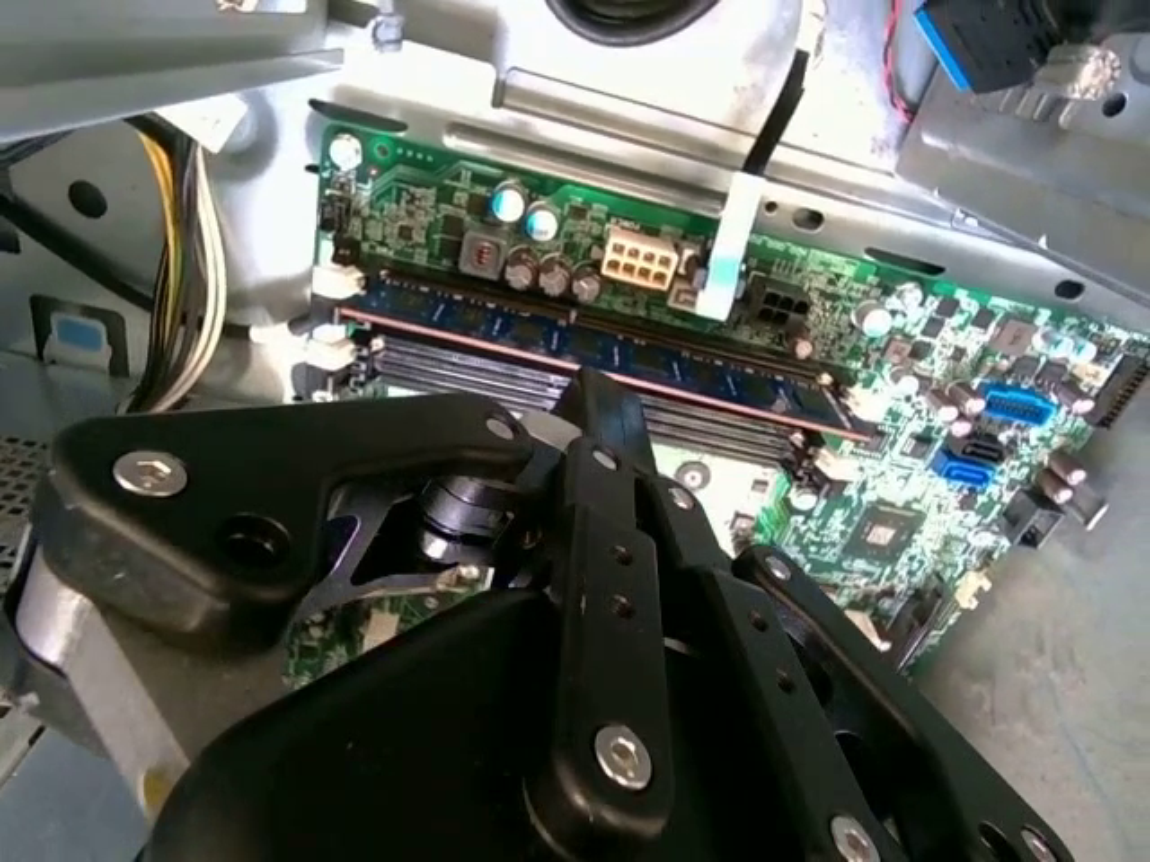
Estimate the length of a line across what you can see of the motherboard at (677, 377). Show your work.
Physical span ≈ 25.0 cm
Edges: (317, 249), (1092, 526)
Span in the image = √((1092 - 317)² + (526 - 249)²) = 823 px
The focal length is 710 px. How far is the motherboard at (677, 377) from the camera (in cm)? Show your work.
Distance = focal length × physical span / span in the image = 710 × 25.0 / 823 = 21.6 cm
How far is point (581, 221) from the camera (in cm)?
18.9
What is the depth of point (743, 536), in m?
0.246
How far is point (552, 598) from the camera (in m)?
0.086
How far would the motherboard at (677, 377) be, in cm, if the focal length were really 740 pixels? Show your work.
Distance = focal length × physical span / span in the image = 740 × 25.0 / 823 = 22.5 cm
